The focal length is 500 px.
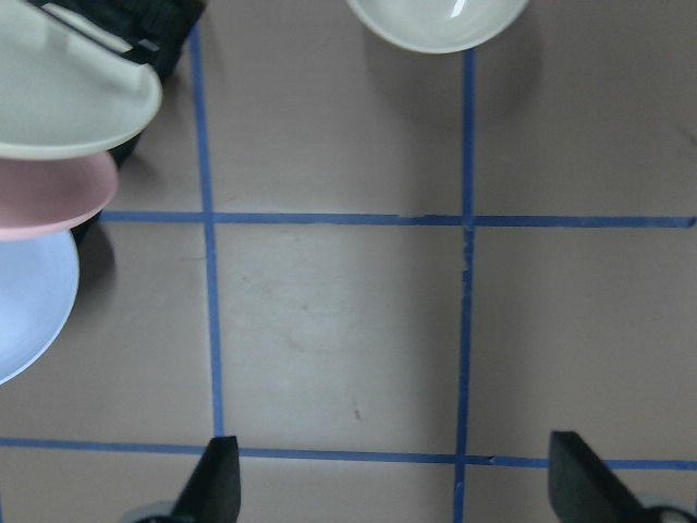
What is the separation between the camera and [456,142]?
0.45m

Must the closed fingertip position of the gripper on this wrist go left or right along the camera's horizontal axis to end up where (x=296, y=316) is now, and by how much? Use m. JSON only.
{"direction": "left", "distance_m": 0.065}

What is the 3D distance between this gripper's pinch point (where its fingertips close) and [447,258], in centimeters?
32.3

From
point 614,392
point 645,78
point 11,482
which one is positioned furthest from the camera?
point 11,482

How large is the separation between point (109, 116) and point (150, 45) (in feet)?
0.24

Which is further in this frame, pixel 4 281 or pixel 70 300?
pixel 4 281

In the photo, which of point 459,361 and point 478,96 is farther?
point 459,361

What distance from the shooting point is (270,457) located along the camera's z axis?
51.0 centimetres

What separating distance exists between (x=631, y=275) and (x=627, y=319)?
43 mm

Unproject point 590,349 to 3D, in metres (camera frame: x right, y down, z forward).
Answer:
(0.227, 0.081, 0.479)

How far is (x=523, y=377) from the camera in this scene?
486 millimetres

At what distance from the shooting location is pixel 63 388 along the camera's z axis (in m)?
0.50

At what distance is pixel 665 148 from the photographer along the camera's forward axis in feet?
1.46

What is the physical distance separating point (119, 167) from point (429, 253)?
0.967 feet

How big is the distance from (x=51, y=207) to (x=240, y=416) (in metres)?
0.26

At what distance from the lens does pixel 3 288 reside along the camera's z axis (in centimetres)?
46.1

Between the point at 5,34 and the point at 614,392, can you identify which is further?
the point at 614,392

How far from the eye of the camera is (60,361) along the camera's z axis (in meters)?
0.50

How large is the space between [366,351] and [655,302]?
0.27 m

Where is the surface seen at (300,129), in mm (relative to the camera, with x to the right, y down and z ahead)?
(-46, -120, 452)

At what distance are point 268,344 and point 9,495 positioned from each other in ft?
1.07

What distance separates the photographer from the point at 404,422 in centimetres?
49.8

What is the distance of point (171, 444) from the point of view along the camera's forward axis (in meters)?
0.51

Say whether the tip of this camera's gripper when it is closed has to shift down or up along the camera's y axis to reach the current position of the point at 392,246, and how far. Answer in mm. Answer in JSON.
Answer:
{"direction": "up", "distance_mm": 73}

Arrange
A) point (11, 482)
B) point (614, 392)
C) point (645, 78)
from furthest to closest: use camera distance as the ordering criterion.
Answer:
point (11, 482) > point (614, 392) > point (645, 78)

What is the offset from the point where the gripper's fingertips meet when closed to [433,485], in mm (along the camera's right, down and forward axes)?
(71, 166, 348)

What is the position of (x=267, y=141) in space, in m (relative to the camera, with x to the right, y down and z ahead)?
(-0.076, -0.110, 0.455)
